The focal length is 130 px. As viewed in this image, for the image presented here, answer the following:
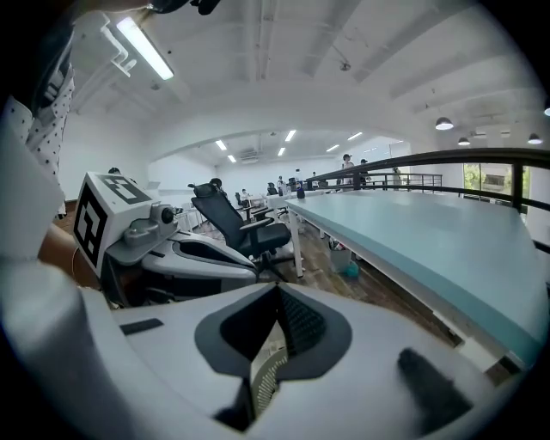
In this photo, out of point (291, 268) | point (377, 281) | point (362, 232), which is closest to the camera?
point (362, 232)

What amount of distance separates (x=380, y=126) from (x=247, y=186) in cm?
494.9

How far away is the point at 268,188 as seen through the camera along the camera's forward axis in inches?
142.88

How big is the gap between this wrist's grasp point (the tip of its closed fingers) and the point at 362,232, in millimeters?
208

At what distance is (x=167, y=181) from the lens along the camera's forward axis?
2735 millimetres

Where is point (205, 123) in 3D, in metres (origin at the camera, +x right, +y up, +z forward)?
(-1.500, 1.922, 2.029)

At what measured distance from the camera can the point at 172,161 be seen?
2869 mm

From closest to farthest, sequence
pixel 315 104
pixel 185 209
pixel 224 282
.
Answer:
pixel 224 282, pixel 315 104, pixel 185 209

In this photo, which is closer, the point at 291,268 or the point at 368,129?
the point at 291,268

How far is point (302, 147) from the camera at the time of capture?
4.572 meters

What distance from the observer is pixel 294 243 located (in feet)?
3.711

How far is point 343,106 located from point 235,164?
4124 mm

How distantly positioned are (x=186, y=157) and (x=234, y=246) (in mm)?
4357

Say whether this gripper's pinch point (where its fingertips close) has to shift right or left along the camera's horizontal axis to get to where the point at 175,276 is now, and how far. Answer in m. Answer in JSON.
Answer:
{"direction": "left", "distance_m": 0.075}

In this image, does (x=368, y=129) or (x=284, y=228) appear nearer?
(x=284, y=228)

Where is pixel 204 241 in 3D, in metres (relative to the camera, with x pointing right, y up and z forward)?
(-0.088, -0.027, 0.136)

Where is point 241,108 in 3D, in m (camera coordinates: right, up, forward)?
(-0.794, 2.229, 2.081)

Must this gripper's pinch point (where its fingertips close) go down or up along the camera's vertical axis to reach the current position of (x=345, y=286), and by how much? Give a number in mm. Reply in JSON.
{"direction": "down", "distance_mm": 530}

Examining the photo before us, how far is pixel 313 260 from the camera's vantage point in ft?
4.757

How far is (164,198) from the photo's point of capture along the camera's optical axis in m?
2.696

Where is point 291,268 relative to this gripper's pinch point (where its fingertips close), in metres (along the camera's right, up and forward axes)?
(0.135, -0.505, 1.267)

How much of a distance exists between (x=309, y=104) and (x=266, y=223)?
9.959ft

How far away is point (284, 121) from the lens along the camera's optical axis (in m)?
2.313

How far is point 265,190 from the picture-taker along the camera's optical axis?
16.785 feet

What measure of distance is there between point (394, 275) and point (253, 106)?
10.381 feet

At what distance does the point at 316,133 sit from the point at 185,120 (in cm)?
422.7

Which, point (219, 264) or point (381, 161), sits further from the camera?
point (381, 161)
